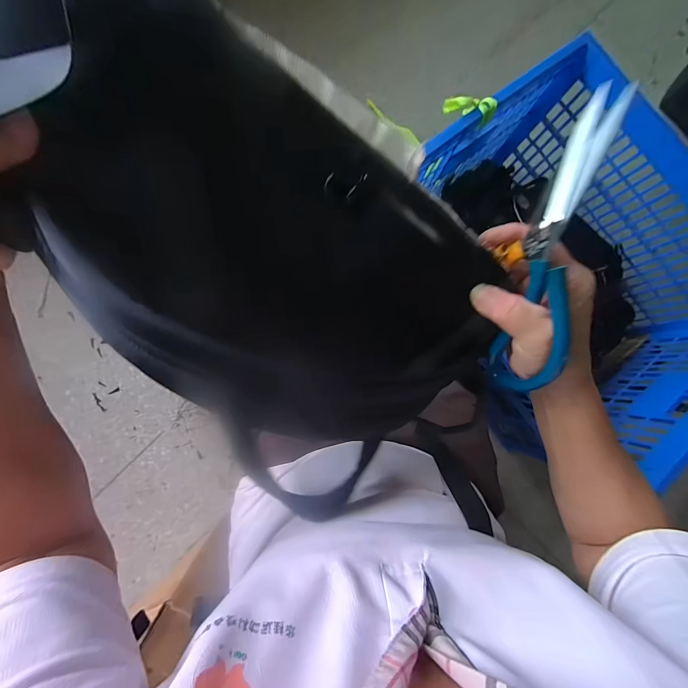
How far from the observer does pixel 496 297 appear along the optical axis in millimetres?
212

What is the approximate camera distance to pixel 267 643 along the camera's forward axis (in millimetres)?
174

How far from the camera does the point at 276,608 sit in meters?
0.192

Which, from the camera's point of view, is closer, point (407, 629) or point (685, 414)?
point (407, 629)

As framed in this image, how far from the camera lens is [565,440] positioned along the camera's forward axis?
0.262 metres

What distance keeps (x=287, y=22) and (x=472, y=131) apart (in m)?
1.013

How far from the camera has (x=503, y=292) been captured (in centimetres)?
21.3

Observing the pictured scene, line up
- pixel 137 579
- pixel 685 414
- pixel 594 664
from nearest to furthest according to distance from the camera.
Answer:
pixel 594 664
pixel 685 414
pixel 137 579

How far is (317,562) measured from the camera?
22.3 centimetres

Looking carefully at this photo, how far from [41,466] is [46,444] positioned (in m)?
0.014

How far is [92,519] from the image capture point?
240 millimetres

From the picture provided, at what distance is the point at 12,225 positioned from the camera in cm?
17.5

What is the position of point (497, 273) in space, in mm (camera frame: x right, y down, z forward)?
(107, -49, 215)

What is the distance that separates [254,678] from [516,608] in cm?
16.4

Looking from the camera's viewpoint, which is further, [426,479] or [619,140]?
[619,140]

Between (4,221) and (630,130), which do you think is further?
(630,130)

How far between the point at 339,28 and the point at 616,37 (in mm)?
1206

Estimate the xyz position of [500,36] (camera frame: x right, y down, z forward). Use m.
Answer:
(0.617, -1.215, 1.219)

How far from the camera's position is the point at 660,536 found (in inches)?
9.46

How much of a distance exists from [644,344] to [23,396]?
1.440 metres

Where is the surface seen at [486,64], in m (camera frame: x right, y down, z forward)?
(0.564, -1.106, 1.222)

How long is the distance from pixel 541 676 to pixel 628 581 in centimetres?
11.3

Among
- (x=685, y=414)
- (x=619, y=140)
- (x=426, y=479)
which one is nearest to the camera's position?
(x=426, y=479)
